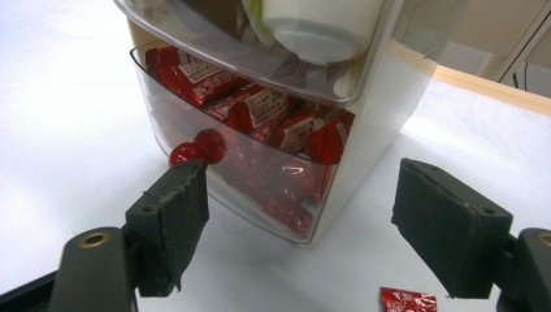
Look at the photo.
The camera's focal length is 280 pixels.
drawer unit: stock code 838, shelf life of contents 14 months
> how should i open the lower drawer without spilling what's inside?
pull it gently by the round knobs on its front and keep it level.
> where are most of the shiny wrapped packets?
in the lower clear-fronted drawer
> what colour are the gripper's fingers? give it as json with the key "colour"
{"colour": "black"}
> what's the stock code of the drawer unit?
the drawer unit's stock code is 838.
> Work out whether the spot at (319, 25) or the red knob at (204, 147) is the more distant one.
Of the spot at (319, 25) and the red knob at (204, 147), the one farther from the camera is the red knob.
